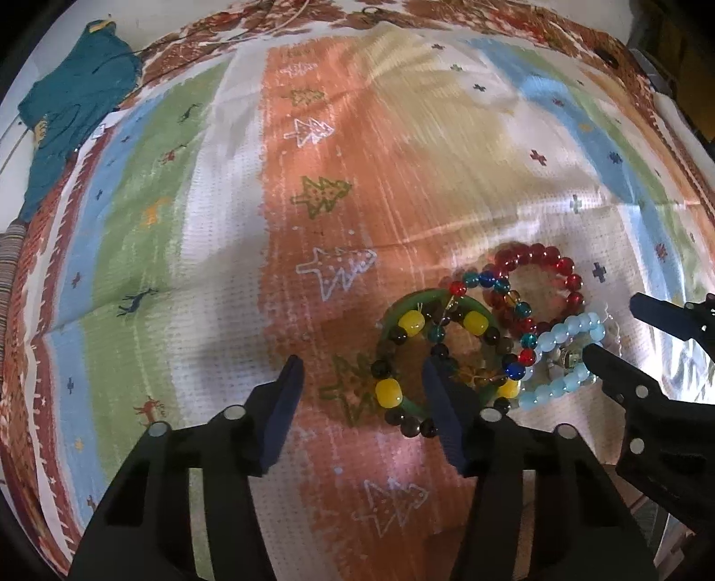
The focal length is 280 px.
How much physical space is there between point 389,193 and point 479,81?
222 mm

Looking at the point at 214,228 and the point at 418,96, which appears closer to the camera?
the point at 214,228

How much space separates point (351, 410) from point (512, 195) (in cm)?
17.5

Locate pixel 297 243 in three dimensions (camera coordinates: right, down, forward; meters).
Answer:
(-0.039, -0.031, 0.161)

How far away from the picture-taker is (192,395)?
12.7cm

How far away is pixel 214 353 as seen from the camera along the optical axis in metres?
0.134

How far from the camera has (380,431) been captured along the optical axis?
0.419 ft

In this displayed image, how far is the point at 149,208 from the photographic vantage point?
0.177 meters

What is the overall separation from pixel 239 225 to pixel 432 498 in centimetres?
20.6

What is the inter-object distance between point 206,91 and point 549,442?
1.450 feet

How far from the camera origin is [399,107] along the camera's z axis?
0.675 feet

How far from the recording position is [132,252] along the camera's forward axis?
0.163 meters

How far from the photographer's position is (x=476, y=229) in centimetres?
15.8

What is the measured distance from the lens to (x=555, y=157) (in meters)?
0.184

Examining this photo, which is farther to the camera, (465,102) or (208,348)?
(465,102)

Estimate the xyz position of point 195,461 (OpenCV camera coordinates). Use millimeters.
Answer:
(-50, 50, 60)

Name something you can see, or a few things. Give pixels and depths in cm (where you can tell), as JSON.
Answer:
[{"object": "teal garment", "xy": [75, 103]}, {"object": "green bangle", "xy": [404, 308]}, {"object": "red bead bracelet", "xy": [542, 259]}, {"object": "yellow-and-dark bead bracelet", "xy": [387, 393]}, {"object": "striped cloth", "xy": [312, 188], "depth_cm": 17.9}]

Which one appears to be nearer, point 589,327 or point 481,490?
point 481,490
